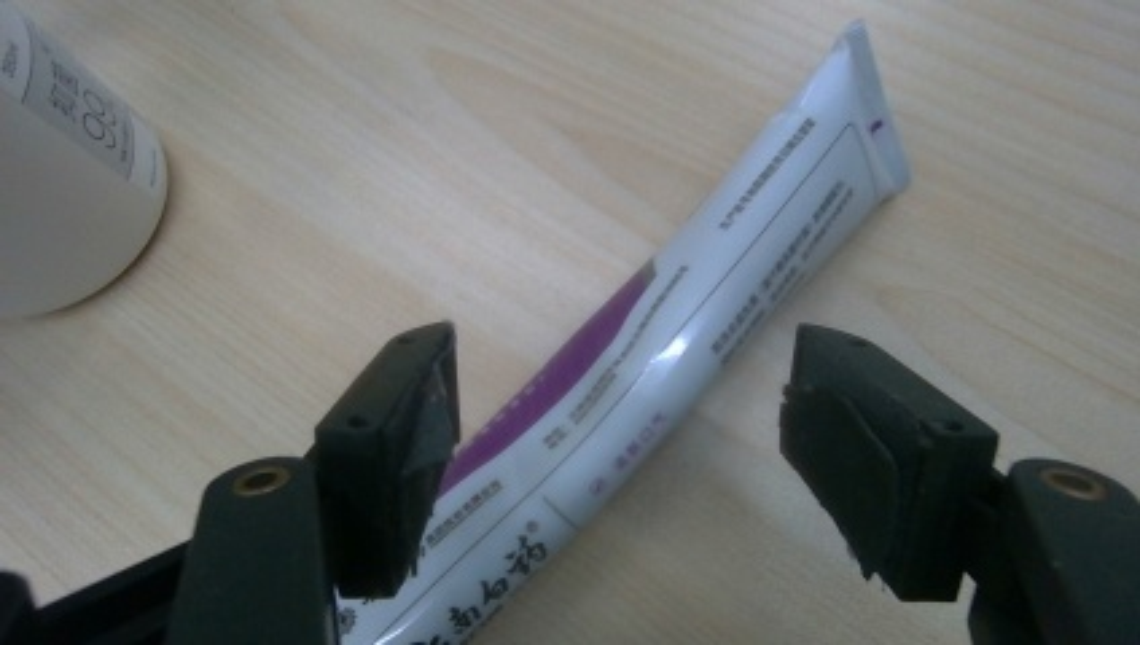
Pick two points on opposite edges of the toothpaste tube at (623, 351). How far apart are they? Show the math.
True span: about 3.2 cm
Opposite edges: (589, 320), (686, 409)
Apparent span = sqrt((686 - 589)^2 + (409 - 320)^2) = 132 px
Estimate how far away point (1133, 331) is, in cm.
14.0
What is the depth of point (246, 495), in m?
0.061
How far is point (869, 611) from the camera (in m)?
0.127
